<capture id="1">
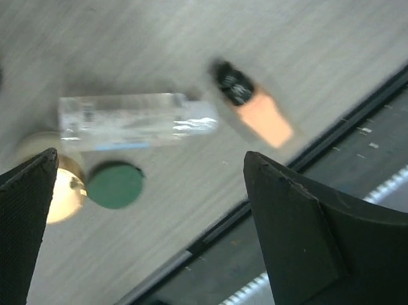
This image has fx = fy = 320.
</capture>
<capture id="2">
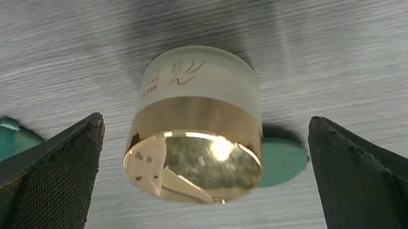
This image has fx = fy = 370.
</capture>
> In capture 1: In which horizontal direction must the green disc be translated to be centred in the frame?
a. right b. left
a. right
